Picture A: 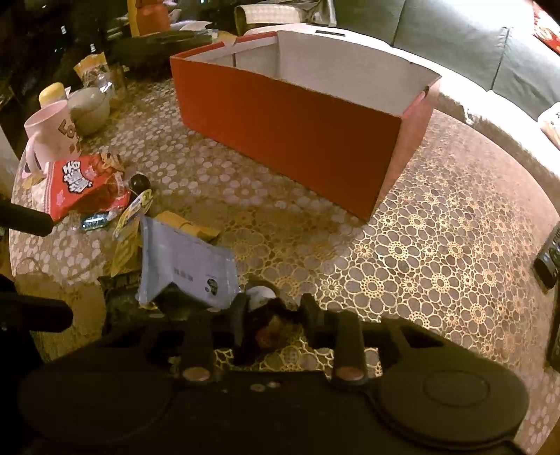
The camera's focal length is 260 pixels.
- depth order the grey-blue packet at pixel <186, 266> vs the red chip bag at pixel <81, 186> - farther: the red chip bag
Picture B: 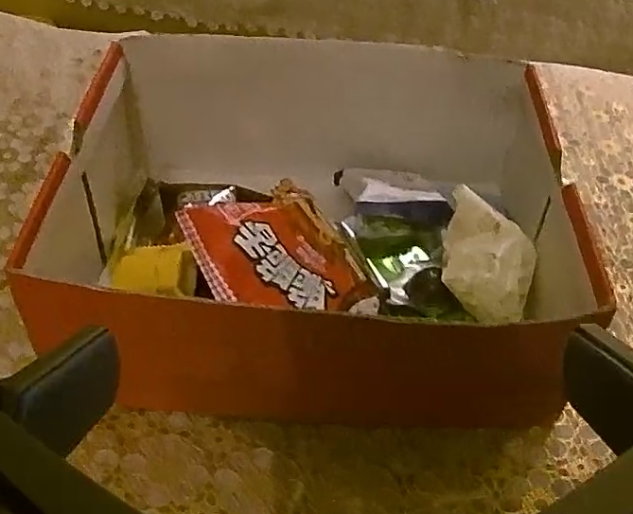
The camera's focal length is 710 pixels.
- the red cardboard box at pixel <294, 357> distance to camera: 31.4 centimeters
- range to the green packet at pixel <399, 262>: 41.9 centimeters
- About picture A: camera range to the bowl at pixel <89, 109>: 30.3 centimeters
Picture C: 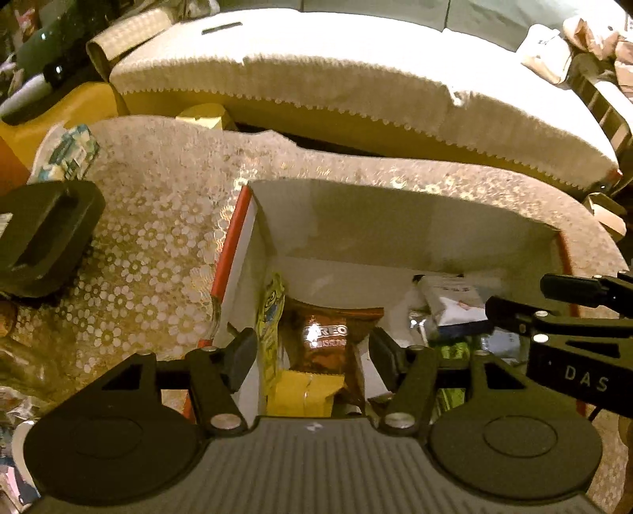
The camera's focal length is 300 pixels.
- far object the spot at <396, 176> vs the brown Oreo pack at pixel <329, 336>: the spot at <396, 176>
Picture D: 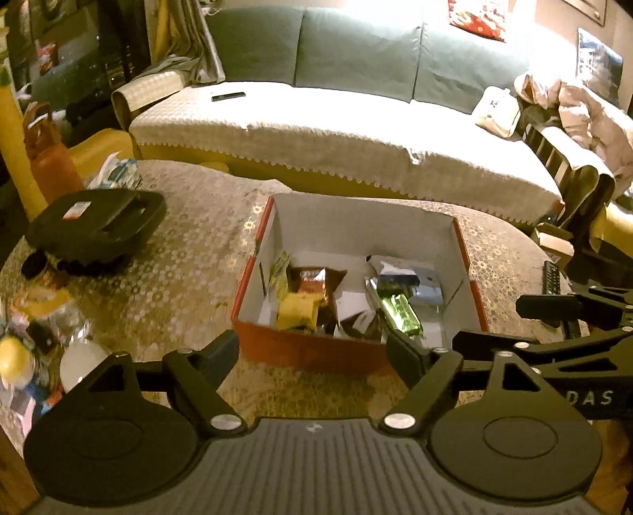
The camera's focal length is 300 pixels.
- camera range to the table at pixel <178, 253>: 47.1 centimeters
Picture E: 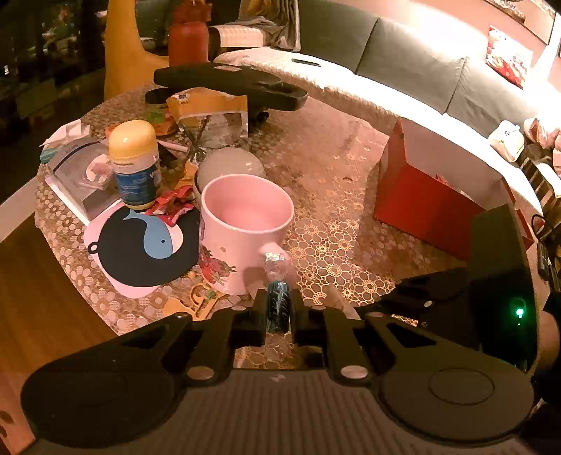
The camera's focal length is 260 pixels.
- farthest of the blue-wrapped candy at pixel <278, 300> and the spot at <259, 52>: the spot at <259, 52>
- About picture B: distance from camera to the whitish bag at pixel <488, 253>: 37.7 centimeters
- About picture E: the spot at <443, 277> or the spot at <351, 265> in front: the spot at <443, 277>
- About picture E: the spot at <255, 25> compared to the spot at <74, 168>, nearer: the spot at <74, 168>
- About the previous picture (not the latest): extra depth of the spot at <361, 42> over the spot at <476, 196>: 20.7 centimeters
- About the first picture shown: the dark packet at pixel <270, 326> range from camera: 12.3 centimeters
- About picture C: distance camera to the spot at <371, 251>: 27.1 centimeters
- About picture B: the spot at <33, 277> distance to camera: 29.0 centimeters
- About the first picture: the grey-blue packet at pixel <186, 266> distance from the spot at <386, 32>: 168.2 centimeters
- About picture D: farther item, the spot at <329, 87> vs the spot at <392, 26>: the spot at <329, 87>
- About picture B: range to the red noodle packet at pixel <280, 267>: 37.3 centimeters
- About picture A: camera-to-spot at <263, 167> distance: 26.8 centimeters
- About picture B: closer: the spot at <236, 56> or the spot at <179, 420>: the spot at <179, 420>
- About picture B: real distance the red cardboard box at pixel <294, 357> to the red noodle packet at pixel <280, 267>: 7.2 centimeters
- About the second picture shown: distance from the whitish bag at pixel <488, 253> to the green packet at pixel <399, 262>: 6.1 centimeters
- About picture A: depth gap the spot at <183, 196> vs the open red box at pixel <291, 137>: 3.8 centimeters
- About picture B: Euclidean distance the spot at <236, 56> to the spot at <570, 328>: 27.1 centimeters
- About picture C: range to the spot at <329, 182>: 20.8 centimeters
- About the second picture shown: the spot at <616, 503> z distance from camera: 6.7 centimeters
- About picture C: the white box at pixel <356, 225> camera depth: 24.3 centimeters
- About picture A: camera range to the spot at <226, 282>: 15.4 centimeters
